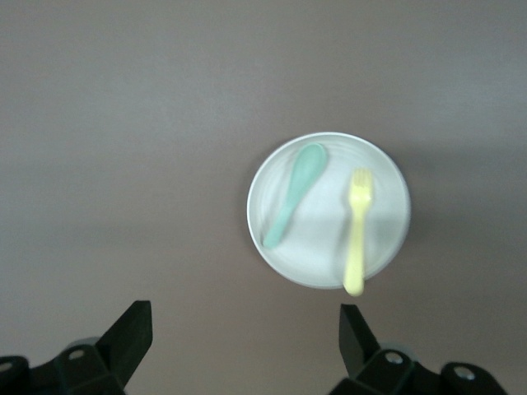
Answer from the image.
Is the plate at (329,242) on the gripper's line, within 5 cm? (Y/N)
N.
How far ahead along the tool axis is the plate at (329,242) from the TCP (cm)? A rough figure will do.
Around 26 cm.
